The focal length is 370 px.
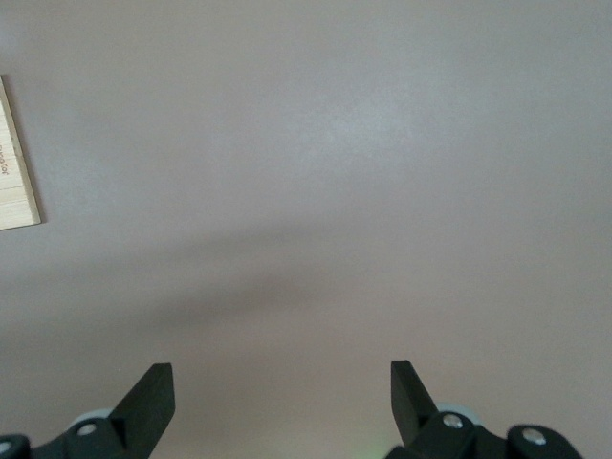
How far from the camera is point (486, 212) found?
2.021ft

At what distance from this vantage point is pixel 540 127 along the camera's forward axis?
0.593 metres

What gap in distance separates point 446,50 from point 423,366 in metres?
0.534

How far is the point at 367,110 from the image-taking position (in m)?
0.590

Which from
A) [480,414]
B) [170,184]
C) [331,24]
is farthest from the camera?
[480,414]

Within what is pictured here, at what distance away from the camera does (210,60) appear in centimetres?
57.8

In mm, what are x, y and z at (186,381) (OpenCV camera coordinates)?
(-220, 272, 667)

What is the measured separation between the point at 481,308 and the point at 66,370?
75.0 cm

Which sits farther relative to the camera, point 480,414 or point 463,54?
point 480,414

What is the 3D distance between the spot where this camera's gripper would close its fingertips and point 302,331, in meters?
0.501

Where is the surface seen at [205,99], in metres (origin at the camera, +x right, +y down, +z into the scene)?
(-0.164, -0.209, 0.588)

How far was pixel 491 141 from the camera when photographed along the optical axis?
59.7cm

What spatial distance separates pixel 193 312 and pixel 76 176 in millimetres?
298

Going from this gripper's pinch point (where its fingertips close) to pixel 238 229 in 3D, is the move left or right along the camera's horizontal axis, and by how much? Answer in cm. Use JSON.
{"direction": "left", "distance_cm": 10.6}

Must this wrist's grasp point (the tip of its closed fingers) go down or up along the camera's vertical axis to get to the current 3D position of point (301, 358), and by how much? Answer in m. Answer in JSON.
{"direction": "down", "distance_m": 0.167}

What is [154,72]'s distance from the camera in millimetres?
581

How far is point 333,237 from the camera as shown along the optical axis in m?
0.623

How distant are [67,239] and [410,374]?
66.5 cm

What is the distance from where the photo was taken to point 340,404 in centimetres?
67.4

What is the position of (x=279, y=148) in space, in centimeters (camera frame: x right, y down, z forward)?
(-4.6, -13.3, 60.0)

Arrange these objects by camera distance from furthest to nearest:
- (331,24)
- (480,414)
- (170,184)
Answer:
(480,414)
(170,184)
(331,24)

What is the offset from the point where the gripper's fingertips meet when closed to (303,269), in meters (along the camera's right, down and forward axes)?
(0.003, 0.005, 0.469)

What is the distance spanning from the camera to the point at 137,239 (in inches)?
24.58

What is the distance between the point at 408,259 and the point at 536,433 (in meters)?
0.546

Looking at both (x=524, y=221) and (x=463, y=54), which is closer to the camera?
(x=463, y=54)

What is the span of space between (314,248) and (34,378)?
561mm
